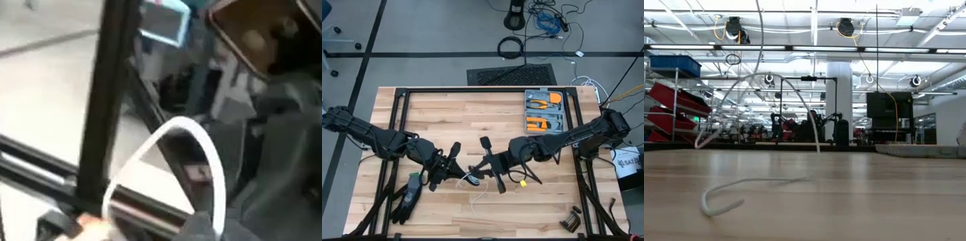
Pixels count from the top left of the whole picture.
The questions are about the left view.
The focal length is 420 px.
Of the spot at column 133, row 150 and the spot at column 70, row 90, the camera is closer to the spot at column 133, row 150.
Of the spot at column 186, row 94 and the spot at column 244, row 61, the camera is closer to the spot at column 244, row 61.
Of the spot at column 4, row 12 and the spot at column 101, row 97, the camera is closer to the spot at column 101, row 97.
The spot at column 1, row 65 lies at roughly 10.0 ft from the camera.
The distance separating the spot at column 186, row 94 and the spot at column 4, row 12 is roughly 7.6 ft.
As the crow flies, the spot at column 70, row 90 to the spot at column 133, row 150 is 2.7 ft.
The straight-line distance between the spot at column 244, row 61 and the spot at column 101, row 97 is 1.2 ft.
